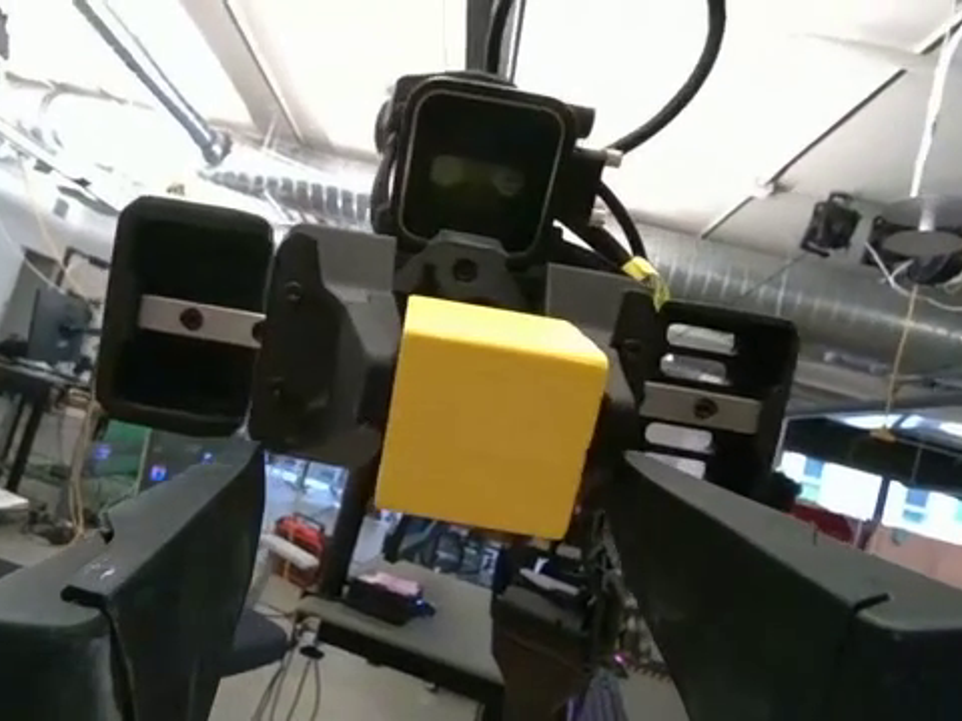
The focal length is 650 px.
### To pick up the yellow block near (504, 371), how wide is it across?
about 1.2 inches

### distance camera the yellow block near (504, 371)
about 3.7 inches

